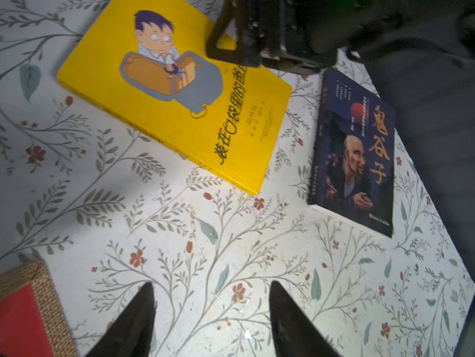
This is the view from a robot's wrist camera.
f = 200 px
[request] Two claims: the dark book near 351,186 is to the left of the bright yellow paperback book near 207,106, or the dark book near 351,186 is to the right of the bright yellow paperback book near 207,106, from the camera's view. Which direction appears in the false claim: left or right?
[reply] left
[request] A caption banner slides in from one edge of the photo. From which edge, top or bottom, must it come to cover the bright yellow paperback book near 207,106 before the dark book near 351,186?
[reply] top
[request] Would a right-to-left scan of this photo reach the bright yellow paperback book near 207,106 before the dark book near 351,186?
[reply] no
